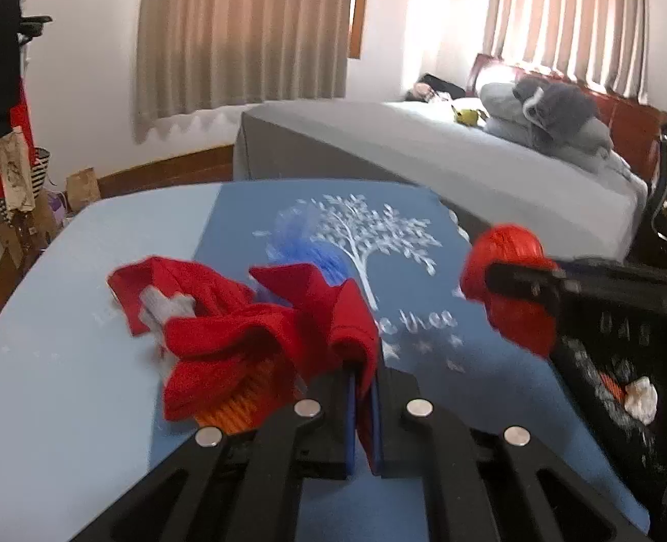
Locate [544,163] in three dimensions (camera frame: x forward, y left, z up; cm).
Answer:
(100.1, -83.2, 43.8)

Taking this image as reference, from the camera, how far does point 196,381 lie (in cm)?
13.8

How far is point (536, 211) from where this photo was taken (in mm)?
558

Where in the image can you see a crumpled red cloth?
[236, 335]

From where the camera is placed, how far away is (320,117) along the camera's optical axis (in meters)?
1.215

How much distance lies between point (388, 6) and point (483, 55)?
0.957m

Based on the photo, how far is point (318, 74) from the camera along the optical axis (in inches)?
78.19

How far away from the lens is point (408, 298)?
27.0 centimetres

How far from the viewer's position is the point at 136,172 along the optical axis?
172.1 cm

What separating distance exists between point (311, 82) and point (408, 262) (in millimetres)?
2186

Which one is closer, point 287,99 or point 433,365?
point 433,365

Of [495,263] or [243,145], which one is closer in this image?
[495,263]

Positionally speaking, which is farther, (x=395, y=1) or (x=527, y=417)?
(x=395, y=1)

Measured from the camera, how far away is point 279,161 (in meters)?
1.284

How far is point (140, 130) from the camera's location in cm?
160.0

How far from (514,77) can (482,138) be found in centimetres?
153.2

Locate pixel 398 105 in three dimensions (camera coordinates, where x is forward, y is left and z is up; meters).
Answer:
(1.798, -0.400, 1.064)

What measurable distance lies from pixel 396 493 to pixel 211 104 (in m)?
2.144
